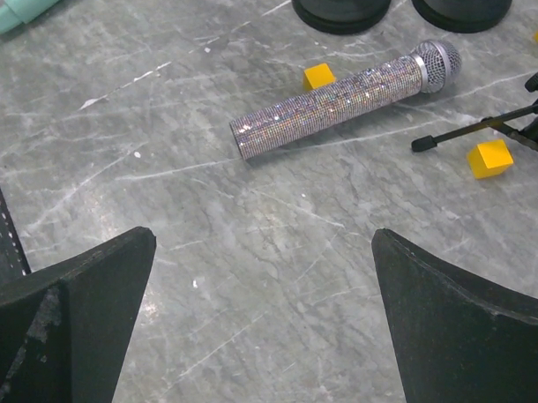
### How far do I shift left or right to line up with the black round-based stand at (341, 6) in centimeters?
Right: 7.8 cm

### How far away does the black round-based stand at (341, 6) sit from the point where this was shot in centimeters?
42.2 cm

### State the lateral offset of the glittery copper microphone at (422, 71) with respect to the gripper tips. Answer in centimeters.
Right: 14.4 cm

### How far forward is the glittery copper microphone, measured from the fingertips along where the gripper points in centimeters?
23.4 cm

